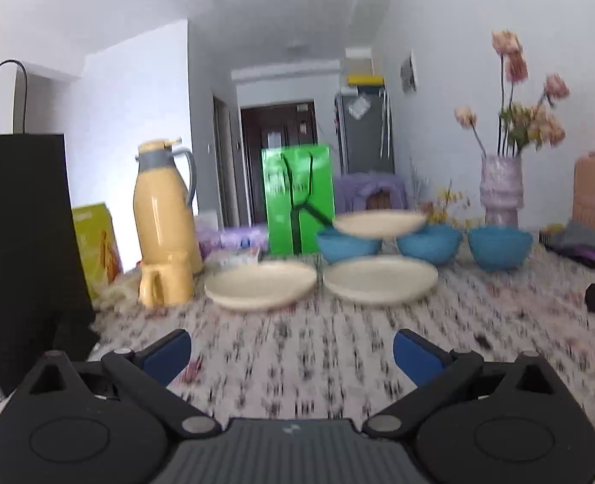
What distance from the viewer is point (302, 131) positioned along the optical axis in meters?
5.100

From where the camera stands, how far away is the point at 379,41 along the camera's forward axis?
309.2 centimetres

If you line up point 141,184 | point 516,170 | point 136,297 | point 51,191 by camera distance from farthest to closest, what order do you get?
point 516,170, point 141,184, point 136,297, point 51,191

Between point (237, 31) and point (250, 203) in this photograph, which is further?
point (250, 203)

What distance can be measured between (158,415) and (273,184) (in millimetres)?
775

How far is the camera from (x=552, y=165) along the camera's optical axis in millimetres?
895

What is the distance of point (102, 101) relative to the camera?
2819mm

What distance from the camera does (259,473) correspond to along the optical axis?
0.044 metres

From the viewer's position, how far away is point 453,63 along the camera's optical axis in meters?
1.562

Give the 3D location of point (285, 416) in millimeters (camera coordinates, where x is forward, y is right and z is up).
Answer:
(258, -11, -157)

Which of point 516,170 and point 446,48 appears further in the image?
point 446,48

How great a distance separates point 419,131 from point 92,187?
133.38 inches

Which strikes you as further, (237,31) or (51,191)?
(237,31)

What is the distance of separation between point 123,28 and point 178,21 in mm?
604

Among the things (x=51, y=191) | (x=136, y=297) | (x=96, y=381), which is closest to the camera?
(x=96, y=381)

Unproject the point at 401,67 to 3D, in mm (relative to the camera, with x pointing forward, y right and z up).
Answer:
(2526, 962, 1627)

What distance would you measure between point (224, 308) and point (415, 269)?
1.157 feet

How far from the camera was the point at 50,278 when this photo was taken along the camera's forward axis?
376 mm

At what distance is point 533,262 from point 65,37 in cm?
402.9

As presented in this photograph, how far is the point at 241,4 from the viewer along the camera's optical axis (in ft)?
8.214

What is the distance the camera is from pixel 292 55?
4100mm

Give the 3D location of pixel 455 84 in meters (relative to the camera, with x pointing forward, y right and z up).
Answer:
(1.610, 0.968, 0.976)

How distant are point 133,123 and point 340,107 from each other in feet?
7.320
